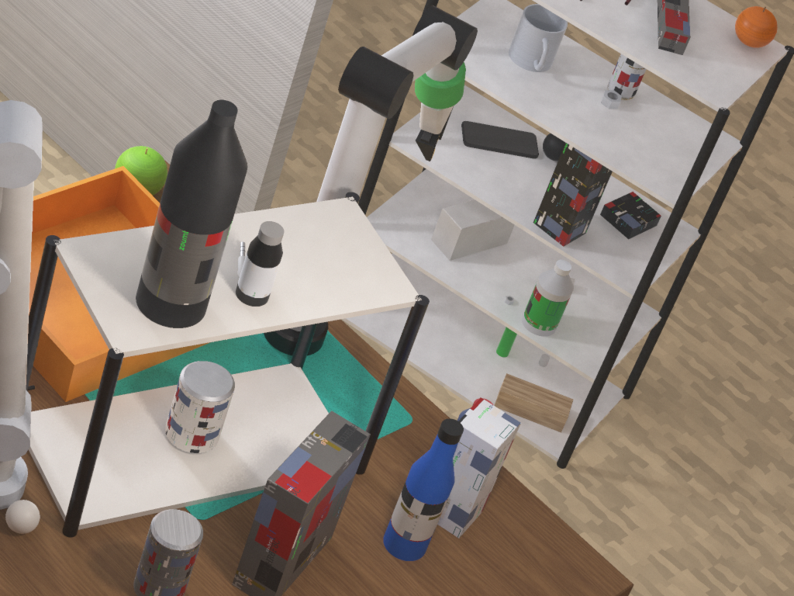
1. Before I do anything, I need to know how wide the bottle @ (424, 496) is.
Around 0.06 m
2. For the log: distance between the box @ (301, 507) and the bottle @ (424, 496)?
Around 0.22 m
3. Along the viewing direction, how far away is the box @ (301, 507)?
Around 2.81 m
